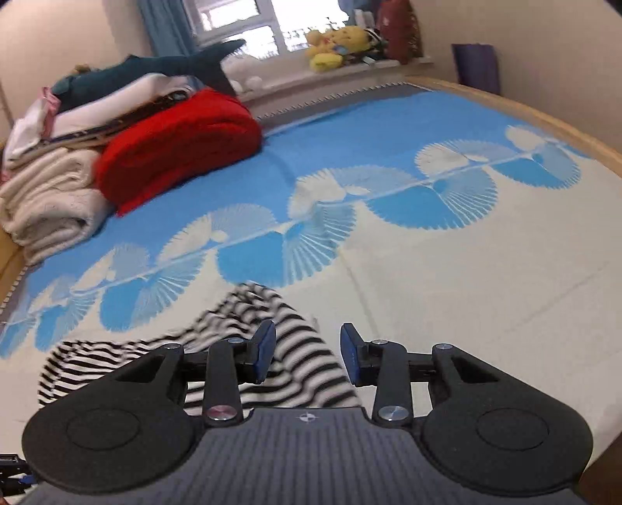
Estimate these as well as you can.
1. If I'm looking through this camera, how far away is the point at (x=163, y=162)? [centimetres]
80.0 centimetres.
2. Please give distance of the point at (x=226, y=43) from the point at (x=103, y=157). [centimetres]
56.6 centimetres.
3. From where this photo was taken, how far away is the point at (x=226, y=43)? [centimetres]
74.2 centimetres.
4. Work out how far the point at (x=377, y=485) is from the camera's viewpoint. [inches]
1.5 inches.
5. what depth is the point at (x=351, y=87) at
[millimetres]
1223 millimetres.
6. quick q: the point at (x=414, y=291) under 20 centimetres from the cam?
Nope.
